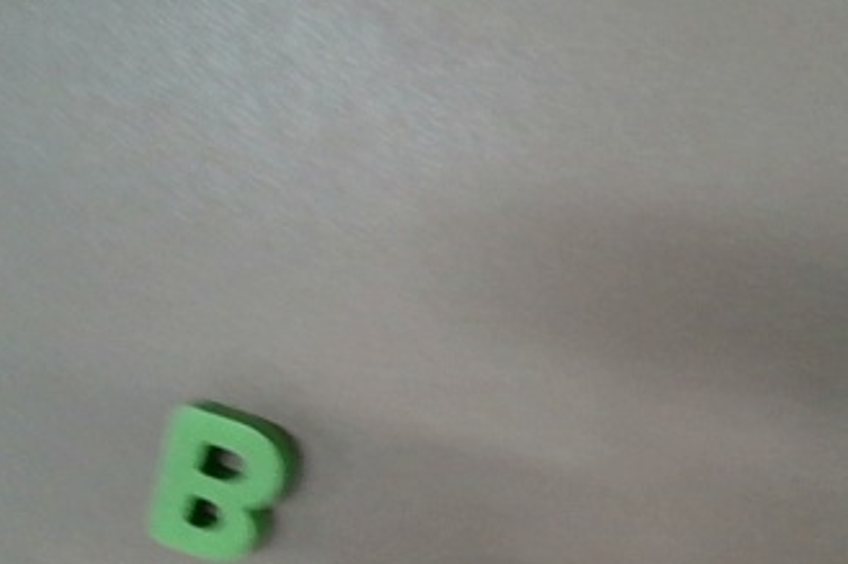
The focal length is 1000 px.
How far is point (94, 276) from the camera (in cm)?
20.7
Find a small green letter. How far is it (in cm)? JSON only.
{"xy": [230, 462], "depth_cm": 21.1}
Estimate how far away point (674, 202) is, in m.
0.194
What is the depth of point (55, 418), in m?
0.214
